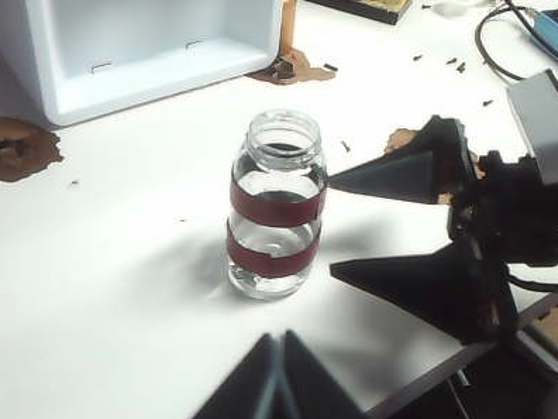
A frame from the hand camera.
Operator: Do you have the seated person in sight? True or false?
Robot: false
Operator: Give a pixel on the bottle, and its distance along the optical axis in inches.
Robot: (275, 206), 15.4 inches
